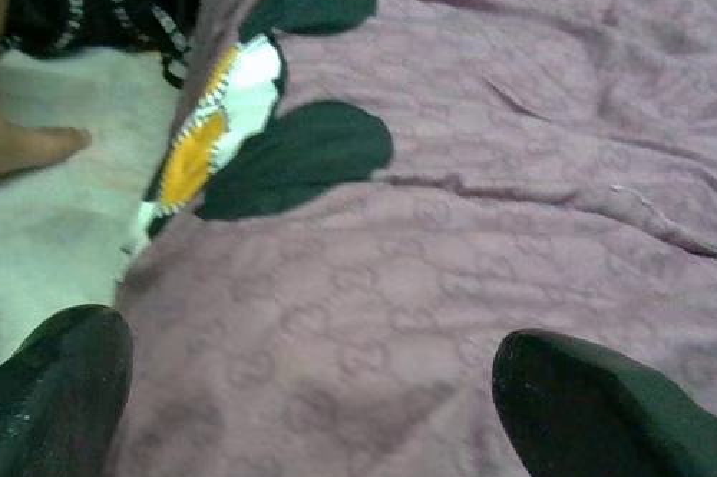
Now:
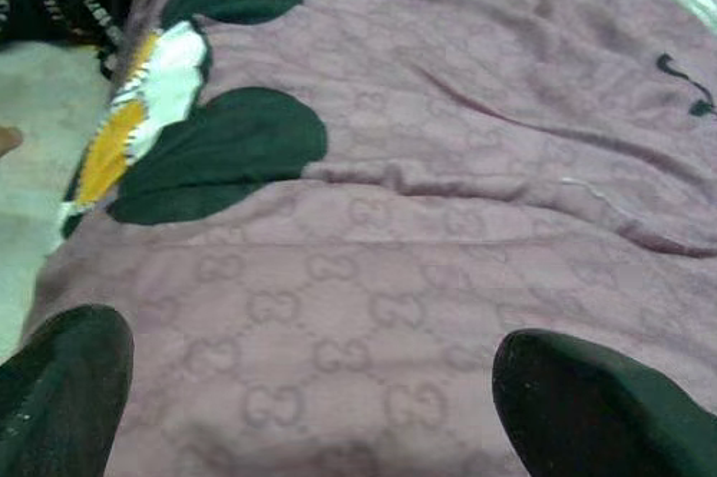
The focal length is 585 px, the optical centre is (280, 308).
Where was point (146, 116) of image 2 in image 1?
[228, 128]
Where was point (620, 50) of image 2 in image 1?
[687, 58]
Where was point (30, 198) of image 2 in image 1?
[98, 195]
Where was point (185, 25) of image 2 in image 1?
[263, 38]
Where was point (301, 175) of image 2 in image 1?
[370, 178]
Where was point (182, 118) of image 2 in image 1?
[261, 129]
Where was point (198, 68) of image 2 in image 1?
[275, 81]
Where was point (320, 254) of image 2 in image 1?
[390, 249]
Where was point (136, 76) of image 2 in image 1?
[217, 89]
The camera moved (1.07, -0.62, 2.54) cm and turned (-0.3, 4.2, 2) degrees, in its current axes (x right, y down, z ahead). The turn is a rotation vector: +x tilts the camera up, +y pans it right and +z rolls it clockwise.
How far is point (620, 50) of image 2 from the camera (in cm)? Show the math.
Same point in image 1: (687, 58)
Lens distortion: small
Corrected for the turn = (687, 58) rotated by (0.3, -4.2, -2) degrees = (619, 53)
Parallax in y = 53 - 50 = 3 px, too small to triangulate
Estimated depth ≈ 37.7 cm
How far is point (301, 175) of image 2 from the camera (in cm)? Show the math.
Same point in image 1: (370, 178)
Lens distortion: small
Corrected for the turn = (370, 178) rotated by (0.3, -4.2, -2) degrees = (322, 174)
Parallax in x = 322 - 301 = 21 px
Pixels from centre = 322 - 280 = 42 px
Depth = (focal length * move right - pixels from centre * move ahead) / parallax = (585 * 1.07 - 42 * 2.54) / 21 = (625.95 - 106.68) / 21 = 519.27 / 21 = 24.7 cm
